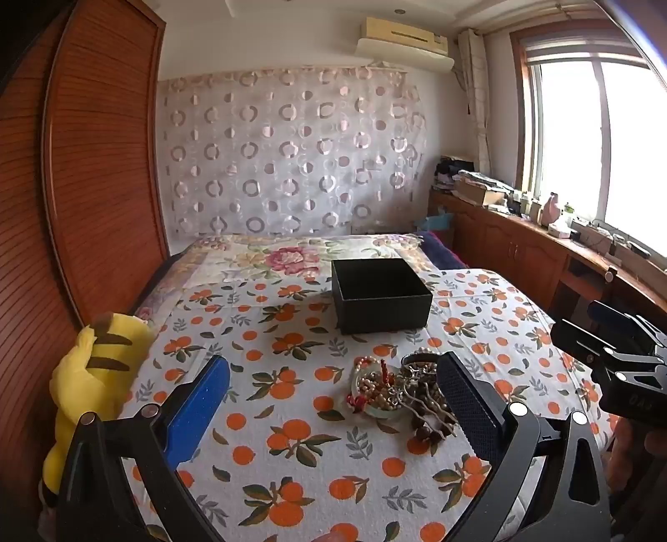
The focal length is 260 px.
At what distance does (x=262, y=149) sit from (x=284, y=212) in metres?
0.578

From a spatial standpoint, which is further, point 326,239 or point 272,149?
point 272,149

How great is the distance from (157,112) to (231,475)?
249.0 cm

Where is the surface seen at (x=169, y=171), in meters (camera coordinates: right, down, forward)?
(-1.400, -0.959, 1.712)

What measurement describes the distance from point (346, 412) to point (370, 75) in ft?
7.741

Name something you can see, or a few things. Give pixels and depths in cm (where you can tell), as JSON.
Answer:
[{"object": "floral bedspread", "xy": [292, 254], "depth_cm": 127.5}, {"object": "yellow plush toy", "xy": [90, 384]}, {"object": "wooden wardrobe", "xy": [84, 175]}]

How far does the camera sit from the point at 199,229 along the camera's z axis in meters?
2.007

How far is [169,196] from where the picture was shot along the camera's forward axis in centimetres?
180.8

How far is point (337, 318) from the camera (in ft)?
1.251

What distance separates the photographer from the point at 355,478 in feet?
0.565

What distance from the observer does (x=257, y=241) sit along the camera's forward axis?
55.87 inches

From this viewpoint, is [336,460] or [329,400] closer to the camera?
[336,460]

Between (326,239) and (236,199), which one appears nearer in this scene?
(326,239)

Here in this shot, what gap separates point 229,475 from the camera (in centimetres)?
16.5

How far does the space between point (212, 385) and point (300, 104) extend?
7.195 ft

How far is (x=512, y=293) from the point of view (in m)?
0.443

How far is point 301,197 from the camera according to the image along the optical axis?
6.779ft

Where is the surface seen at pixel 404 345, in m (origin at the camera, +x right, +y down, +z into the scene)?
(0.094, 0.082, 0.326)
